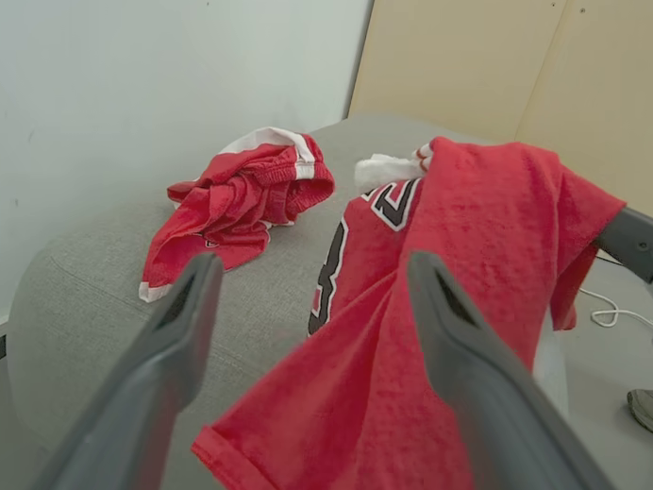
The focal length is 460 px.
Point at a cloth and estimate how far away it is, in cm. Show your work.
Location: (262, 181)
Edge pixels: (144, 270), (317, 147)
Size in the image = √((317 − 144)² + (270 − 147)²) = 212 px
Actual size ≈ 19.4 cm
Depth = focal length × actual size / size in the image = 460 × 19.4 / 212 = 42.1 cm
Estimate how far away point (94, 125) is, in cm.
71.7
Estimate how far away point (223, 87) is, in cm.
98.1
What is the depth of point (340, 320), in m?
0.23
